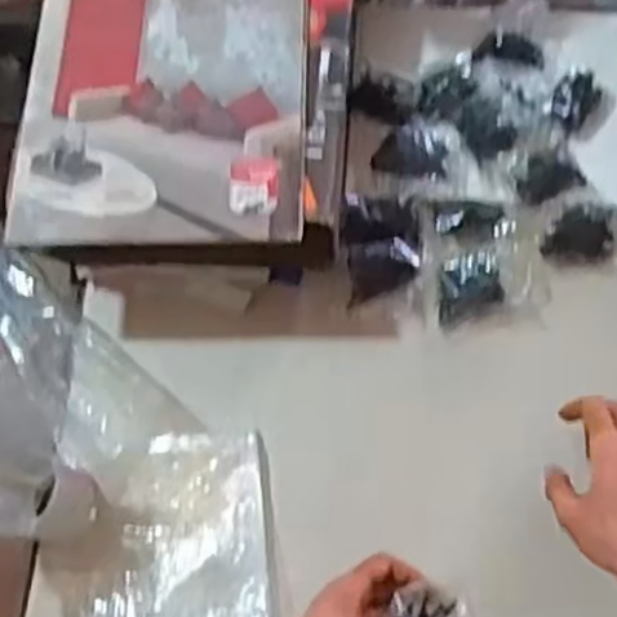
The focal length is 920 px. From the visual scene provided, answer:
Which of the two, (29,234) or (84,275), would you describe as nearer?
(29,234)

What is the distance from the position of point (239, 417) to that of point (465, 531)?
195mm

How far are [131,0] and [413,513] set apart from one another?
0.461m

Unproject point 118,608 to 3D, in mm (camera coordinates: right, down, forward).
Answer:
(-134, 213, 676)

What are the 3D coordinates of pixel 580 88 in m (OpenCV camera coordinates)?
(0.232, -0.188, 0.757)

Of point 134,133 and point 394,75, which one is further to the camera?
point 394,75

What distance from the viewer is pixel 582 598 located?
2.239ft

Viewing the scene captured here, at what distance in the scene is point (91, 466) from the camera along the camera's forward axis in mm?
706

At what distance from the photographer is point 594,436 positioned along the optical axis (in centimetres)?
60.9

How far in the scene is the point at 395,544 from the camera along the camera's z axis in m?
0.703

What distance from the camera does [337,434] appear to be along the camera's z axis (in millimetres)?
721

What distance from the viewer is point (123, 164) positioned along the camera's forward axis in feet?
2.239

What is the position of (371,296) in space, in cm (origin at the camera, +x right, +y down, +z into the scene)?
(5.1, -1.0, 73.6)

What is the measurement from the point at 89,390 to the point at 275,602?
0.698ft

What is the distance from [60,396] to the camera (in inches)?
29.09

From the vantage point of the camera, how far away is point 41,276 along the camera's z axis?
0.773 m

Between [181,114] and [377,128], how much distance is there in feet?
0.581

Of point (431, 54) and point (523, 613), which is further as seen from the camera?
point (431, 54)

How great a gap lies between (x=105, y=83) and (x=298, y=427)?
30.2cm

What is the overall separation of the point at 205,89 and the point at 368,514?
1.141 ft

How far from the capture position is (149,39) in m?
0.720
